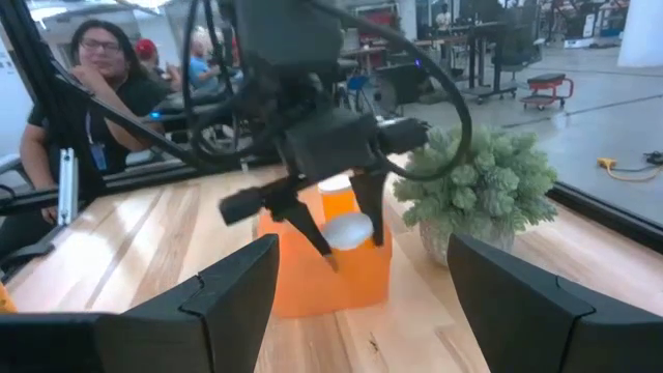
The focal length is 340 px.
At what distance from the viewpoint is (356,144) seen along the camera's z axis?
0.228m

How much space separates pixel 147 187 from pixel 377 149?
0.628 m

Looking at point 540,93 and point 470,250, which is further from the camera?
point 540,93

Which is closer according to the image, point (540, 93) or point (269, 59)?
point (269, 59)

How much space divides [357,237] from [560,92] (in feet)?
13.961

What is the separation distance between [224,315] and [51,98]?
0.756 m

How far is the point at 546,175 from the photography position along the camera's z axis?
301 mm

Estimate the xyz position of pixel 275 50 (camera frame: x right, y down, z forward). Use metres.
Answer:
(-0.034, -0.081, 0.197)

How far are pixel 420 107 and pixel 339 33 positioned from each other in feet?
12.006

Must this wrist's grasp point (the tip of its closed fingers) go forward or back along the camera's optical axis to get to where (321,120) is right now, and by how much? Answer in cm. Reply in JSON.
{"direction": "forward", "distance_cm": 12.5}

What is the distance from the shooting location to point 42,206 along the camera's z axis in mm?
666

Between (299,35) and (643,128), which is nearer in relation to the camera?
(299,35)

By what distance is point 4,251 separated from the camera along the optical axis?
510 millimetres

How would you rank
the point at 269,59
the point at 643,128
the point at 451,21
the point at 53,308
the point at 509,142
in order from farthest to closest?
1. the point at 451,21
2. the point at 643,128
3. the point at 53,308
4. the point at 509,142
5. the point at 269,59

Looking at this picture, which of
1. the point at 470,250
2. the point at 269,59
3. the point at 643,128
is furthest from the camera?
the point at 643,128

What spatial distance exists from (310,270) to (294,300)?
0.122 ft

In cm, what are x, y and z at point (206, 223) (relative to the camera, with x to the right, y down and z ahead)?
(-19.6, 5.4, 52.4)

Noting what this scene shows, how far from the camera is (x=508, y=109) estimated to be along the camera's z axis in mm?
3734

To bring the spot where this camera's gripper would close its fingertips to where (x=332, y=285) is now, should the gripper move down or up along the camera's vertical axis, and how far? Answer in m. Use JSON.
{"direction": "down", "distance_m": 0.069}

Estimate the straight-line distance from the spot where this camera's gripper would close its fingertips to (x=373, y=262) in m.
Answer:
0.200

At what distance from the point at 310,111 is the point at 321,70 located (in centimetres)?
3.8

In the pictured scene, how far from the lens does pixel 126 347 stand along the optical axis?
0.040m

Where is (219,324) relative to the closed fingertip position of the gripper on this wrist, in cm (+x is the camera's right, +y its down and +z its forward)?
(-3.2, 0.8, -4.5)

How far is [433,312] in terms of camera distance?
11.94 inches

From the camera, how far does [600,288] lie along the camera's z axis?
0.991 ft

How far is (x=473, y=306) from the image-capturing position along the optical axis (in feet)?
0.294

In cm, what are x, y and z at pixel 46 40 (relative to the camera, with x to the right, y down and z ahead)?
(-50.8, -26.3, 59.1)
